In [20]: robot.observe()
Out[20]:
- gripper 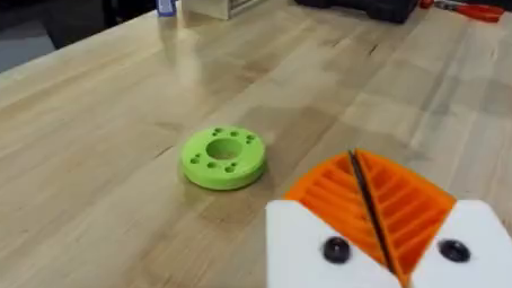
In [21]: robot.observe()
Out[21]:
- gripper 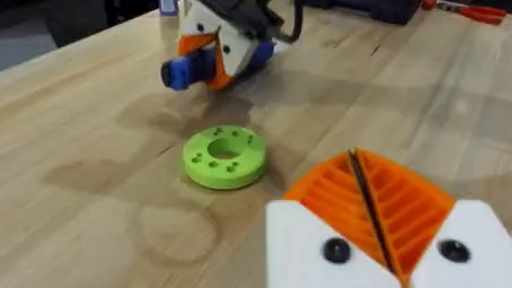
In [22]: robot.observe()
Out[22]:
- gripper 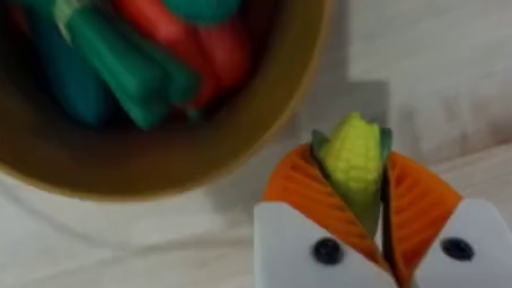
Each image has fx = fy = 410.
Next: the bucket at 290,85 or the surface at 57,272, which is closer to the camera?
The bucket at 290,85
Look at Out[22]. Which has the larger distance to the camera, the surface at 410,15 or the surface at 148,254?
The surface at 148,254
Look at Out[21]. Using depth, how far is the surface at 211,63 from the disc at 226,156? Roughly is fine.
Around 0.13 m
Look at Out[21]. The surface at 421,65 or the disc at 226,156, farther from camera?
The surface at 421,65
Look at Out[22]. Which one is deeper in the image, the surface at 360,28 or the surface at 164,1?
The surface at 360,28
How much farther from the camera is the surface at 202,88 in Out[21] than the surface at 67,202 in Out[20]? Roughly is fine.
0.18 m
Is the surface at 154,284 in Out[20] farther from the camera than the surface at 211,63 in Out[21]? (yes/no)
No
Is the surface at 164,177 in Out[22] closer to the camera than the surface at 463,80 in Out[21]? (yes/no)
Yes
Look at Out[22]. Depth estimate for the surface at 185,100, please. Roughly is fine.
Around 0.16 m
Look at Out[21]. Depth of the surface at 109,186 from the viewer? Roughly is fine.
Around 0.41 m
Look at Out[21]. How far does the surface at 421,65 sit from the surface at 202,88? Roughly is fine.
Around 0.35 m
